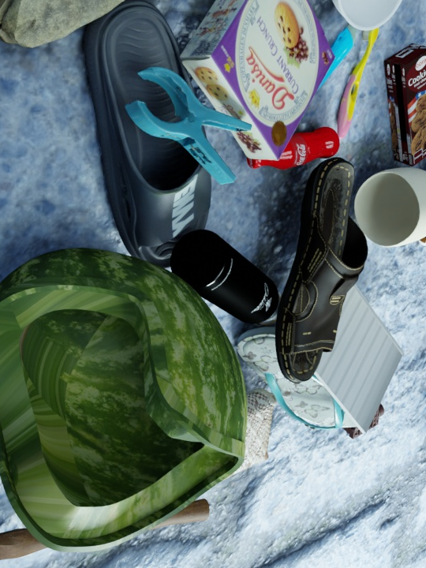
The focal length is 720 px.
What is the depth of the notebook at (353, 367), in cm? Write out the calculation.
Edge pixels: (356, 286), (364, 430)
Actual span across the view ≈ 19.0 cm
Apparent span = sqrt((364 - 356)^2 + (430 - 286)^2) = 144 px
Distance from the camera = focal length * actual span / apparent span = 720 * 19.0 / 144 = 95.0 cm
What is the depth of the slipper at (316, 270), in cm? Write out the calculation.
Edge pixels: (348, 161), (297, 383)
Actual span across the view ≈ 26.4 cm
Apparent span = sqrt((348 - 297)^2 + (383 - 161)^2) = 228 px
Distance from the camera = focal length * actual span / apparent span = 720 * 26.4 / 228 = 83.4 cm
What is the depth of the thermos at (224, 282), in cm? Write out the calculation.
Edge pixels: (178, 239), (272, 317)
Actual span across the view ≈ 13.6 cm
Apparent span = sqrt((272 - 178)^2 + (317 - 239)^2) = 122 px
Distance from the camera = focal length * actual span / apparent span = 720 * 13.6 / 122 = 80.3 cm
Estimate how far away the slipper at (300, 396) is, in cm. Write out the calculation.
Edge pixels: (247, 331), (330, 428)
Actual span across the view ≈ 17.1 cm
Apparent span = sqrt((330 - 247)^2 + (428 - 331)^2) = 128 px
Distance from the camera = focal length * actual span / apparent span = 720 * 17.1 / 128 = 96.2 cm
